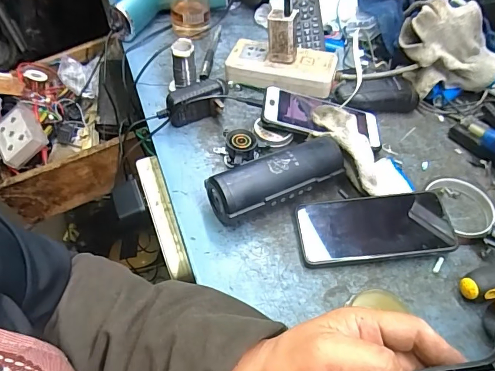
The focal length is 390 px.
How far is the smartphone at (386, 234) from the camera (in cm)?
42.3
